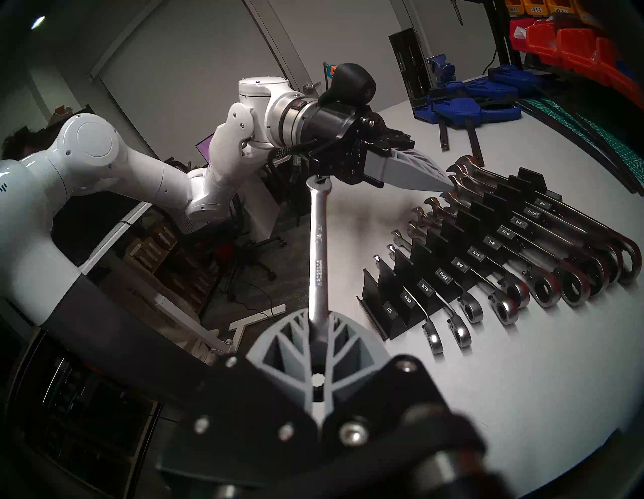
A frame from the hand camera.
Prompt: What distance is the slim chrome wrench located at column 319, row 251 from the camera at (m)? Return JSON.
Response: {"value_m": 0.141}

Prompt: Checking: how far is the surface at column 537, row 160 from my camera right now (m)? Return JSON.
Response: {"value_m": 0.277}

Prompt: depth from camera for the surface at column 513, row 244
[m] Return JSON.
Response: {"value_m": 0.200}

Prompt: State how much farther from the camera the surface at column 209, row 116 is than the surface at column 401, row 262. [m] Return JSON.
Response: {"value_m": 2.034}

Prompt: Distance of the surface at column 341, row 192 from camera < 1.1 meters? Return JSON.
Response: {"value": true}

